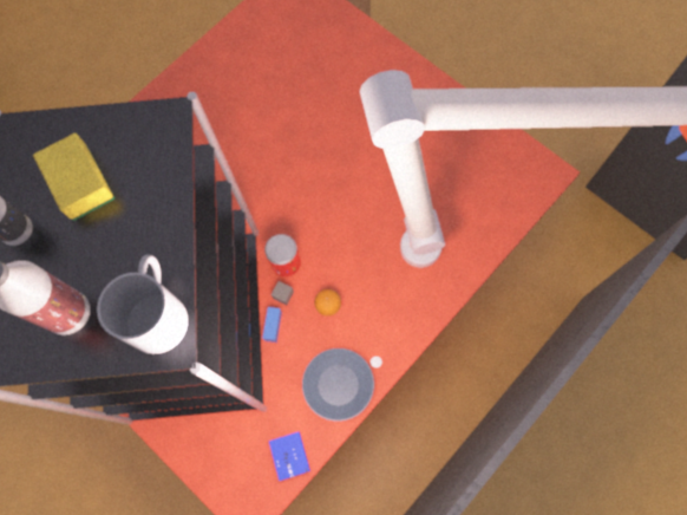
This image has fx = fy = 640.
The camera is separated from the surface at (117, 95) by 248 cm.
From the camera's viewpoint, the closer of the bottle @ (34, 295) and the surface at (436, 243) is the bottle @ (34, 295).
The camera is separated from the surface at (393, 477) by 201 cm.
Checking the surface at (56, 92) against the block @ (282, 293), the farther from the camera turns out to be the surface at (56, 92).
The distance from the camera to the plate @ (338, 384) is 148 cm.
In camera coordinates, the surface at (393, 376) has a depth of 148 cm.
